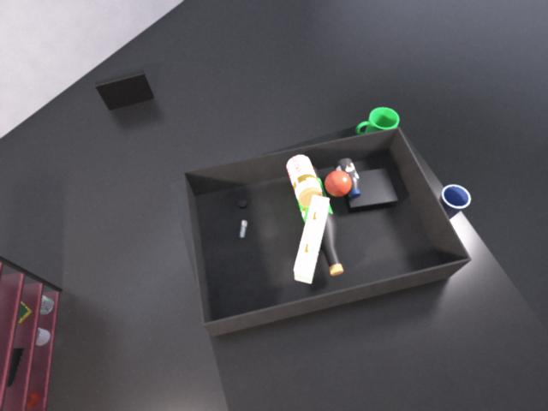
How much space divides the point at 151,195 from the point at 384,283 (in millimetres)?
1701

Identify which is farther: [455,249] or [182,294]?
[182,294]

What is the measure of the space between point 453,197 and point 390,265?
24.5cm

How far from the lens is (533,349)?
2.632 ft

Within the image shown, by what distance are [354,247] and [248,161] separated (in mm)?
360

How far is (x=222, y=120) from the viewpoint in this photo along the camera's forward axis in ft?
8.020

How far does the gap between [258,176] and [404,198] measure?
0.418 meters

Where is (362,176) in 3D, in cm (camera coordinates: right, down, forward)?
(24.9, -8.1, 100.2)

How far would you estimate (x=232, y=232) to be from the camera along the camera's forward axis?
969mm

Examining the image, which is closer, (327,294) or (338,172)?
(327,294)

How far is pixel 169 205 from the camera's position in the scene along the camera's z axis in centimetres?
212.1

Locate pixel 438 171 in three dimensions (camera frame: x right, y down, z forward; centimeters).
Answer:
(100.7, -20.7, 217.8)

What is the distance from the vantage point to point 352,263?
2.999 ft

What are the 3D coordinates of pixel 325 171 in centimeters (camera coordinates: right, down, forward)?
(15.4, -10.0, 105.8)

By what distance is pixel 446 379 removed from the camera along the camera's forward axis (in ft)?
2.553

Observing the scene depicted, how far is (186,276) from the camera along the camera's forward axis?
6.221 feet

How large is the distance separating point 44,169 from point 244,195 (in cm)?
188.0

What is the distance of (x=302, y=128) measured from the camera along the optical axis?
2383 mm

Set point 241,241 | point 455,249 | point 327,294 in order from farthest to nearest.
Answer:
point 241,241
point 455,249
point 327,294

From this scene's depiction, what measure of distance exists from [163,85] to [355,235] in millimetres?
2199

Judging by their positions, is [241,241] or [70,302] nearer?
[241,241]

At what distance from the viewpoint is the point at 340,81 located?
2.595m

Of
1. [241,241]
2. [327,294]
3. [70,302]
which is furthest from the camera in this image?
[70,302]
